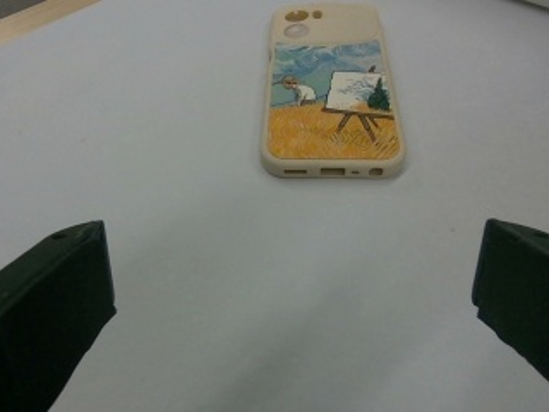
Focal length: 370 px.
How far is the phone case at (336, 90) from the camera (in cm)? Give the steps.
Actual size ≈ 7.8 cm
Opposite edges: (267, 89), (392, 91)
Size in pixels = √((392 - 267)² + (91 - 89)²) = 125 px
Depth = focal length · actual size / size in pixels = 370 · 7.8 / 125 = 23.1 cm
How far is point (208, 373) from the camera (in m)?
0.15
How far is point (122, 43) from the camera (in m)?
0.30
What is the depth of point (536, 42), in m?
0.27
